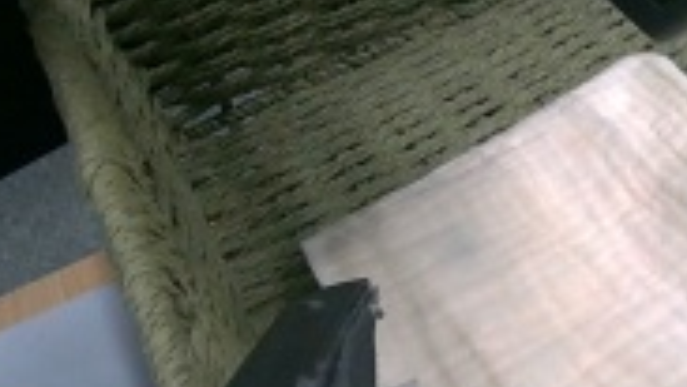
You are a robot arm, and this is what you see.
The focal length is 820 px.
(1) Need depth of pixel (290,159) from the camera.
a) 659 millimetres
b) 320 millimetres
Solution: b
(2) For this image, is the camera closer to pixel (133,88) or not, when compared with pixel (20,257)?
a) No
b) Yes
Solution: b
(3) How much distance separates the camera from pixel (9,328)?
a) 323 millimetres
b) 629 millimetres
Solution: a
(4) Tell me how far into the scene pixel (91,201) sits, measured from the camera.
a) 75 millimetres
b) 159 millimetres
Solution: b
(5) Guess how far pixel (553,80) is from the lens.
a) 313 millimetres
b) 471 millimetres
Solution: a
(6) the depth at pixel (28,298)?
a) 115 millimetres
b) 331 millimetres
c) 68 millimetres
d) 195 millimetres
Solution: b
